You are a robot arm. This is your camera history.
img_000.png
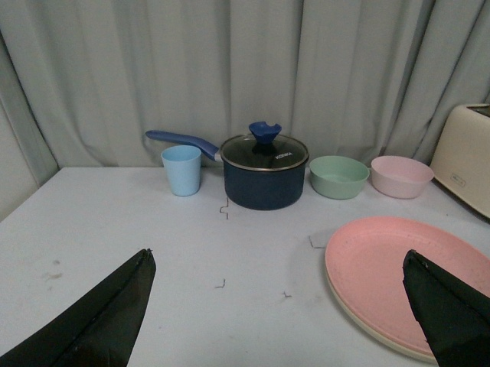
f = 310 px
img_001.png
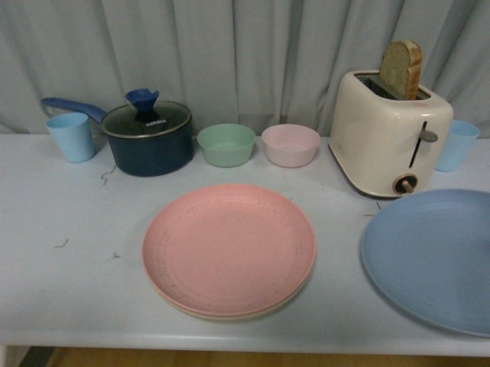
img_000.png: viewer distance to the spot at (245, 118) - 622 millimetres
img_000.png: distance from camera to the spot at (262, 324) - 364 millimetres
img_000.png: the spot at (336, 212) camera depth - 564 millimetres
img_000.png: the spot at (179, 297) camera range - 399 millimetres
